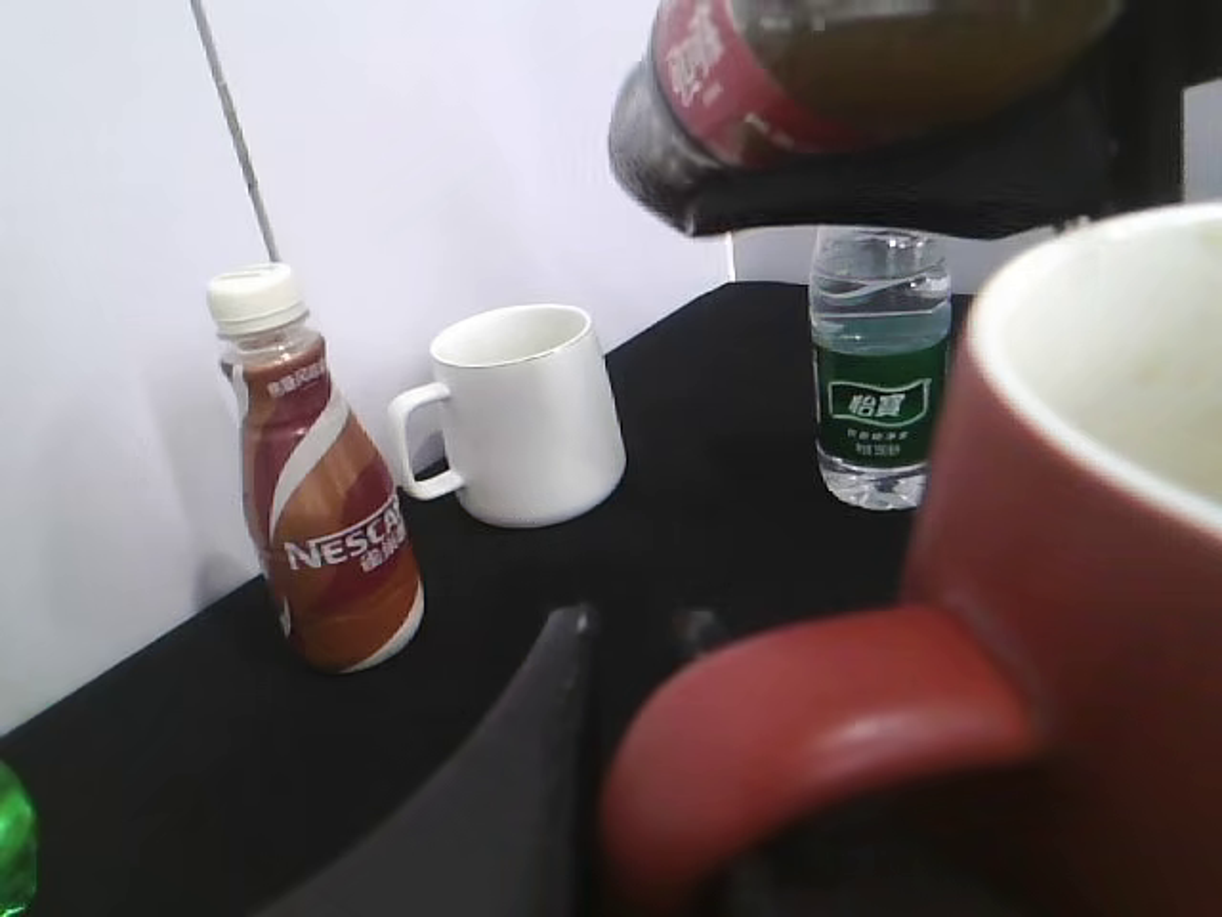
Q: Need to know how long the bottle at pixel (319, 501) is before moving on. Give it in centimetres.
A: 16.0 centimetres end to end.
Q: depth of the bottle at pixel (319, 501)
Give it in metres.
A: Looks like 0.350 metres.
